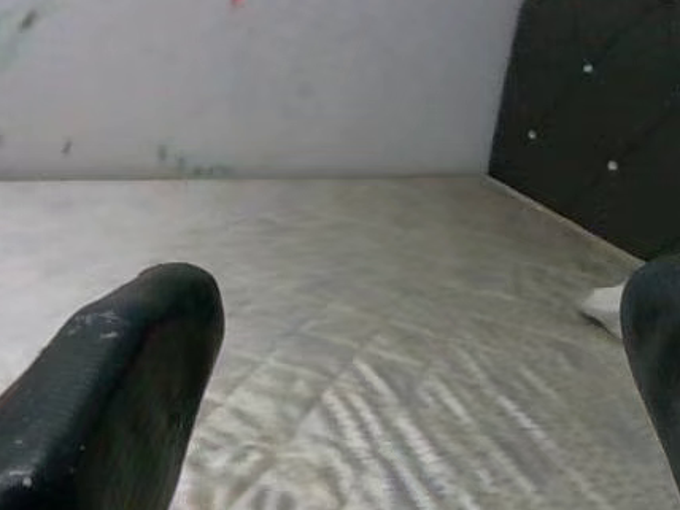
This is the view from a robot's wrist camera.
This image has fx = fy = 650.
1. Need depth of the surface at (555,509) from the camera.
624 millimeters
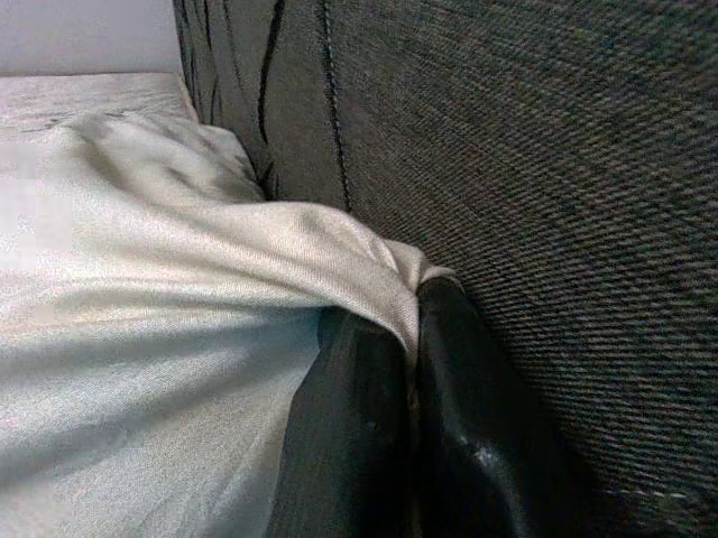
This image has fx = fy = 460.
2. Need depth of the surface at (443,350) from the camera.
70 millimeters
